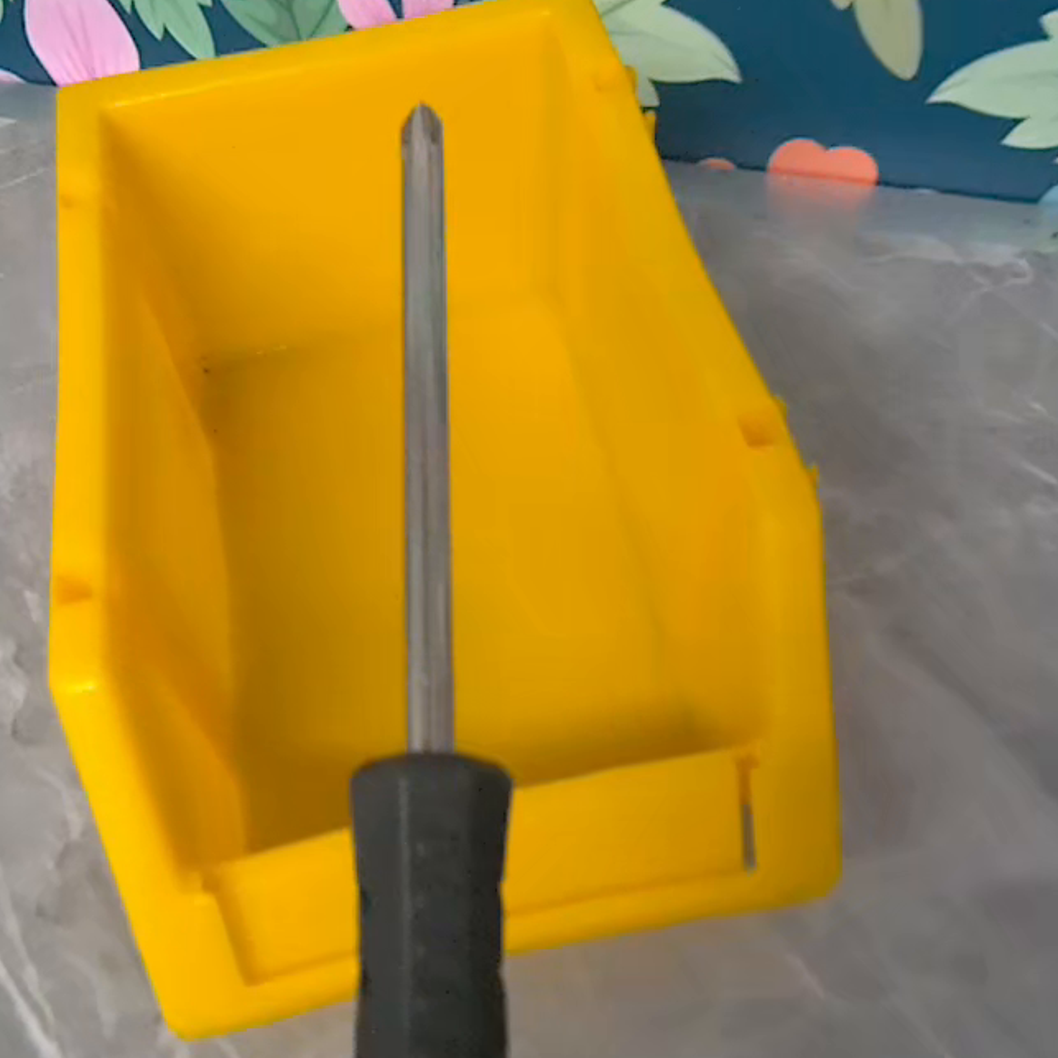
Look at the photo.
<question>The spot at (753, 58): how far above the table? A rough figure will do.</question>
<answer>about 0.02m</answer>
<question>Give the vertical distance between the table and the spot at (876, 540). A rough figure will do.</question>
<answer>about 0.00m</answer>
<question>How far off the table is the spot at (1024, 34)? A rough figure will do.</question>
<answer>about 0.03m</answer>
